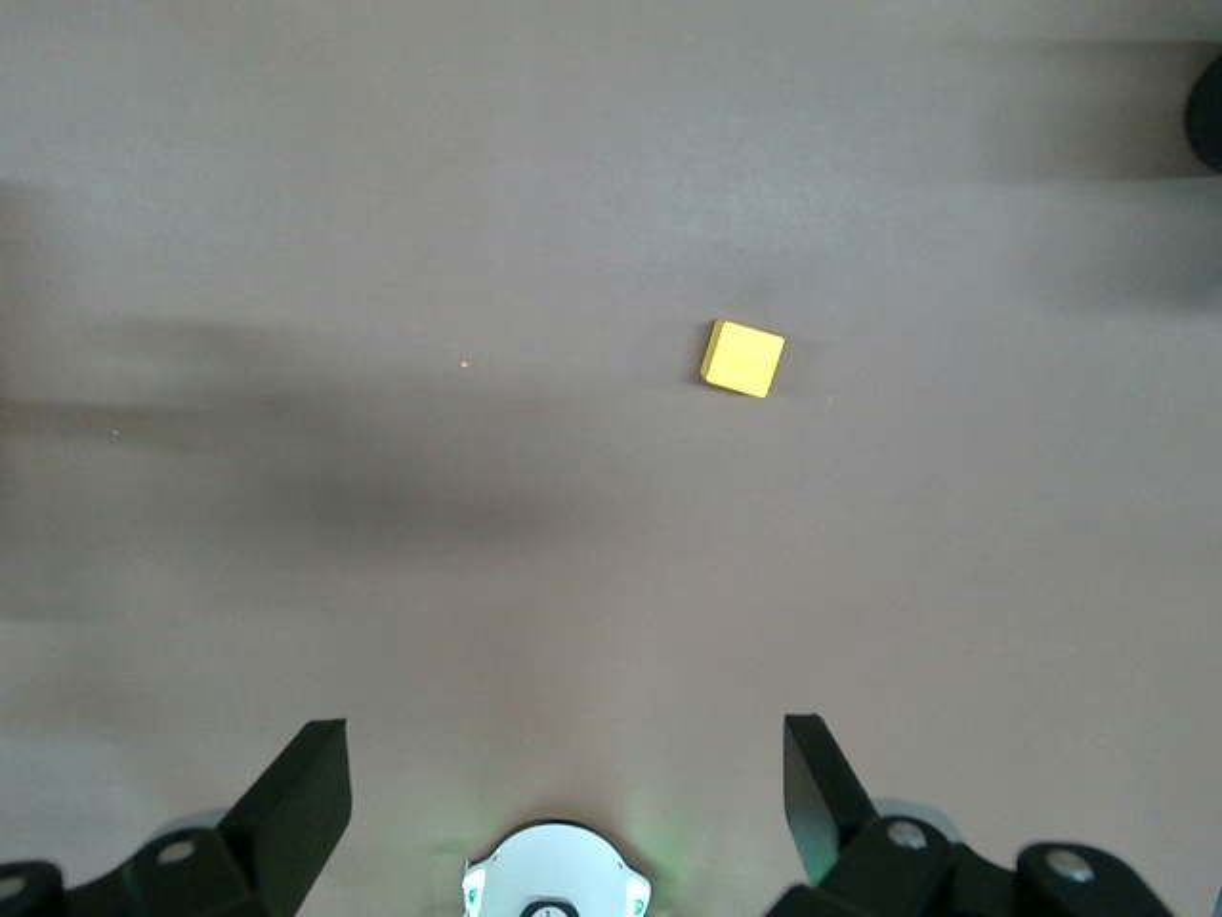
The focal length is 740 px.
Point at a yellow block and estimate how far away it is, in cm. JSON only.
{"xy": [745, 354], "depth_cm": 57.6}
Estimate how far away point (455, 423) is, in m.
0.640
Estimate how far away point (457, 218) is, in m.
0.600
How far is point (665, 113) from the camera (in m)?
0.580
